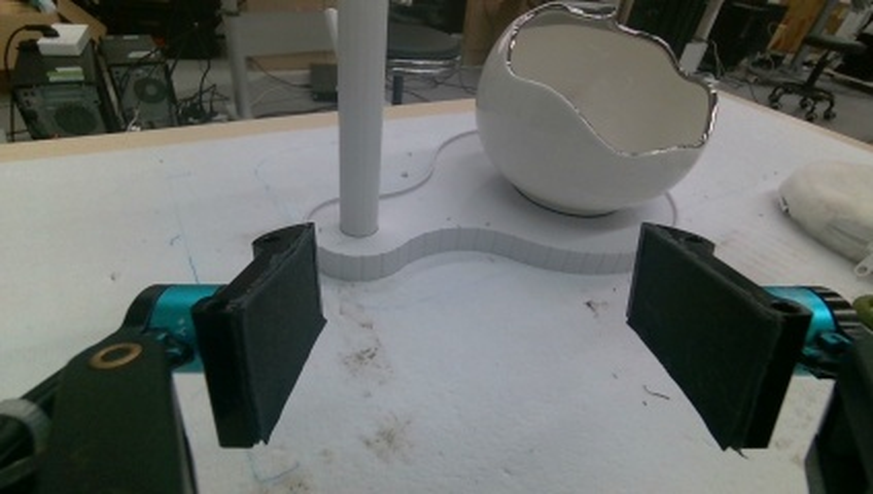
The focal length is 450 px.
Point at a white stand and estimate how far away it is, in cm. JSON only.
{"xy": [495, 248], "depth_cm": 25.6}
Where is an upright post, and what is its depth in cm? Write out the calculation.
Position in the image: (361, 114)
Edge pixels: (338, 117), (382, 118)
Span in the image = √((382 − 338)² + (118 − 117)²) = 44 px
Physical span ≈ 1.9 cm
Depth = focal length × physical span ÷ span in the image = 450 × 1.9 ÷ 44 = 19.4 cm
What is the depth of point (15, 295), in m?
0.19
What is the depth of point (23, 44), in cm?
120.3
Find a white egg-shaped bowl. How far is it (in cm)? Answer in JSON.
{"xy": [598, 114], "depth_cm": 31.7}
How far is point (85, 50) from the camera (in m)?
1.24
